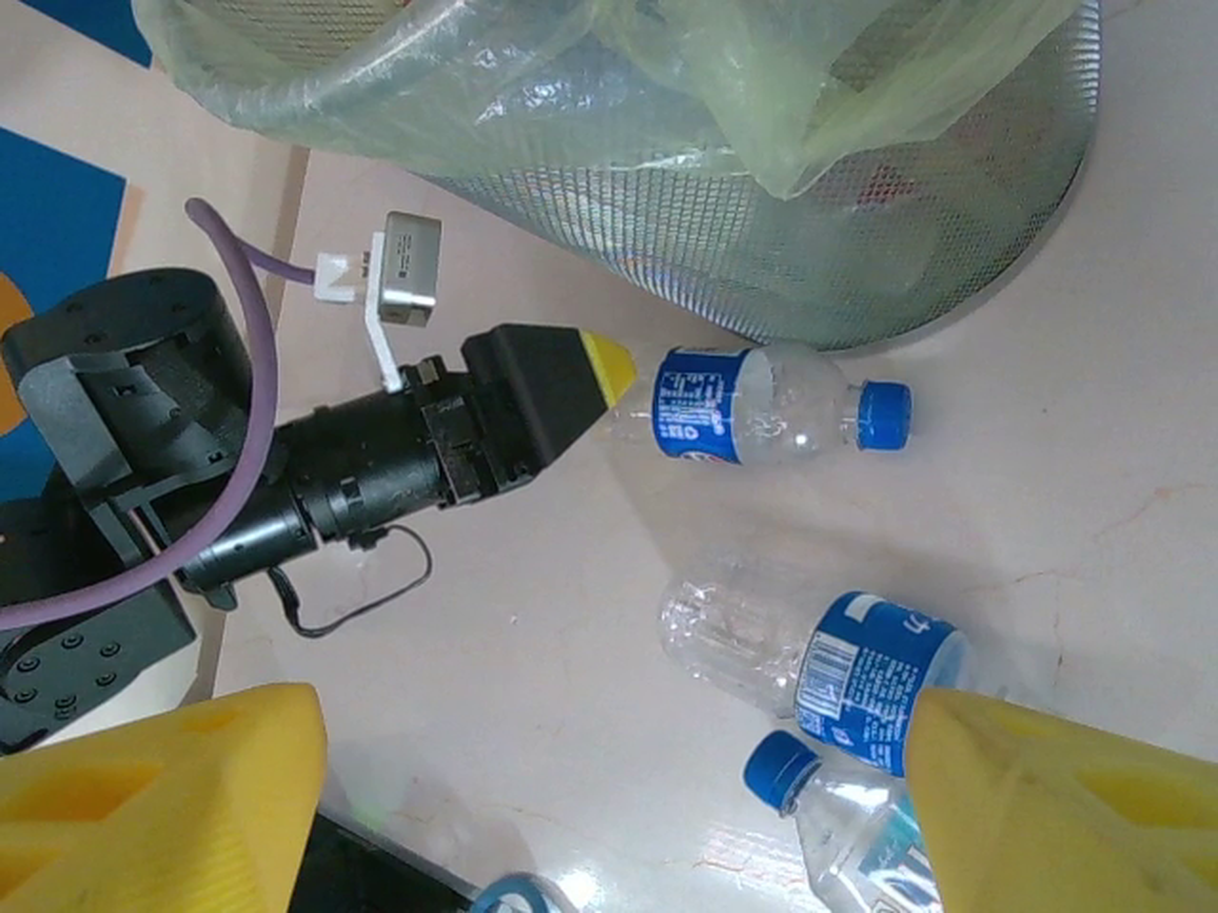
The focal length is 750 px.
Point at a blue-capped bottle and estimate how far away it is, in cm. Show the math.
Position in the image: (771, 404)
Opposite edges: (756, 348), (763, 464)
Size in pixels = √((763 - 756)² + (464 - 348)²) = 116 px
Physical size ≈ 5.4 cm
Depth = focal length × physical size / size in pixels = 750 × 5.4 / 116 = 34.9 cm
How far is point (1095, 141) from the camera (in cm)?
32.2
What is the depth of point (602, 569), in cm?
43.9
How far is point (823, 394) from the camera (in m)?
0.338
